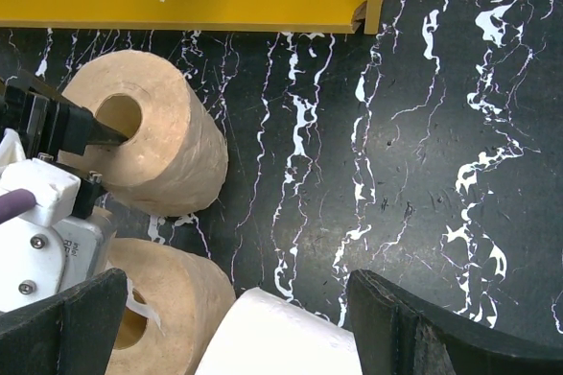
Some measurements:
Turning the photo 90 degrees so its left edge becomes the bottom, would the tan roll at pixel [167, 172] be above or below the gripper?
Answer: Below
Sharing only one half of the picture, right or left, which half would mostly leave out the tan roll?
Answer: Right
